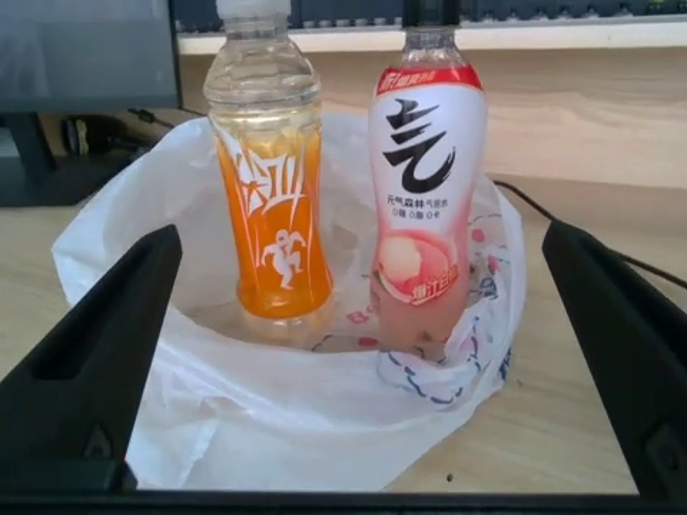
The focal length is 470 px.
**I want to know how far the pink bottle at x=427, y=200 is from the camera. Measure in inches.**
10.3

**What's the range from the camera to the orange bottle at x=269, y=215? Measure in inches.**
11.3

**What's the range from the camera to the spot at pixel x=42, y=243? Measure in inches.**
19.1

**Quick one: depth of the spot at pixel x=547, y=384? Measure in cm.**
28.6

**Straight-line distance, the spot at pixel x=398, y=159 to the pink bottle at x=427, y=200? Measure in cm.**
2.9

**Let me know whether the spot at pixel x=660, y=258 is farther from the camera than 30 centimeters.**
Yep.

